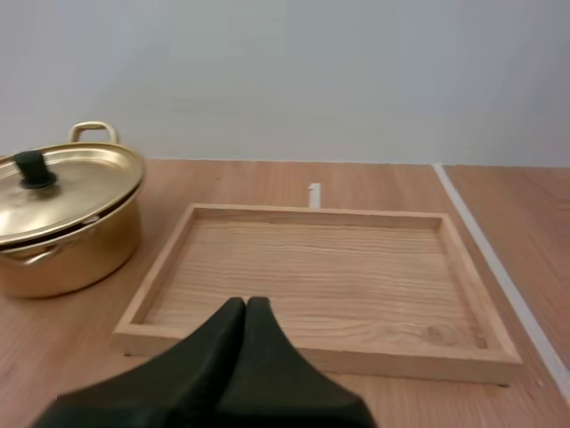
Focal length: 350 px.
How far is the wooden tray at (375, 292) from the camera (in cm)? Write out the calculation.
True size ≈ 25.9 cm
Edges: (146, 276), (489, 300)
Size in pixels = √((489 - 146)² + (300 - 276)²) = 344 px
Depth = focal length · true size / size in pixels = 350 · 25.9 / 344 = 26.4 cm
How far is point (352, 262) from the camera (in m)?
0.307
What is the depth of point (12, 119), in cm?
48.0
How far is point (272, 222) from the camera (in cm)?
35.4
